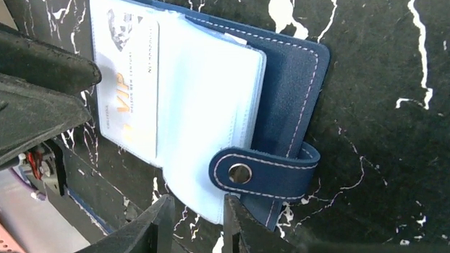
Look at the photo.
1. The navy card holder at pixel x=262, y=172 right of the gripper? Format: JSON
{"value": true}
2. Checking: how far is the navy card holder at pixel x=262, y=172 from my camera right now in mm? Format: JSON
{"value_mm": 132}
